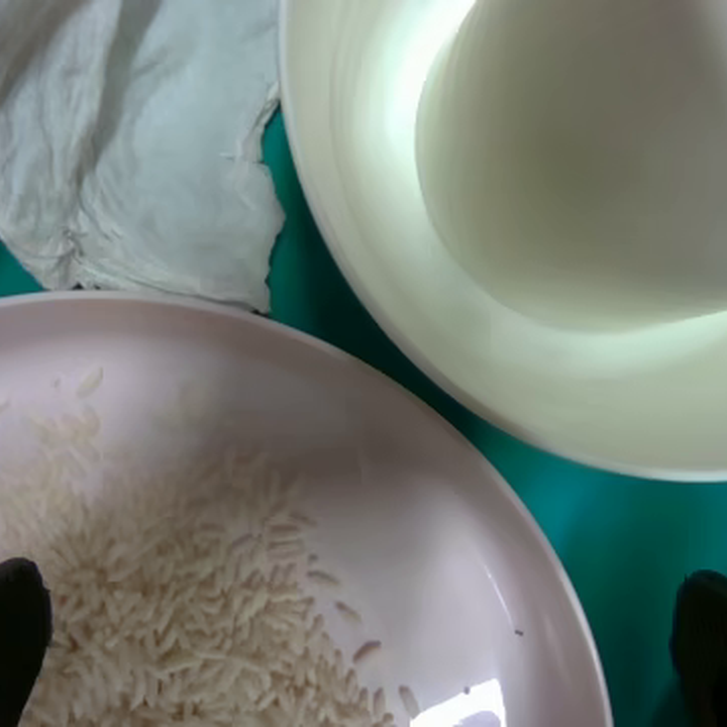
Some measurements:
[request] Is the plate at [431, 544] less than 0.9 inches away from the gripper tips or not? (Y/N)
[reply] N
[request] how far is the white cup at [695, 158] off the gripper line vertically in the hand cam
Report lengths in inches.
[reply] 2.4 up
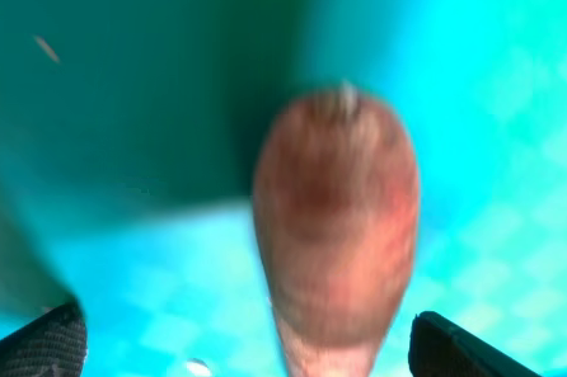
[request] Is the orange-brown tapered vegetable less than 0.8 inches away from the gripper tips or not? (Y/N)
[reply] N
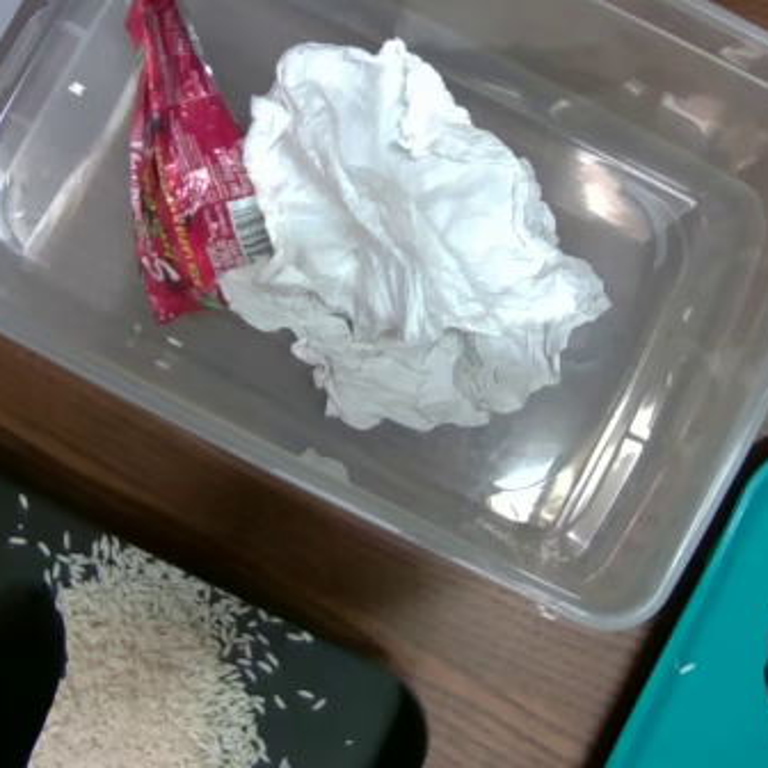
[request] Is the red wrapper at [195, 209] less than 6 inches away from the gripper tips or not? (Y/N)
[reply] N
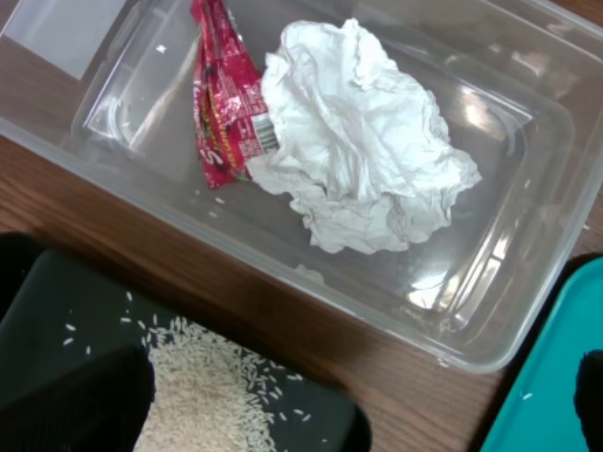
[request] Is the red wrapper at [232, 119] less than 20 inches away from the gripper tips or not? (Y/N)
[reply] Y
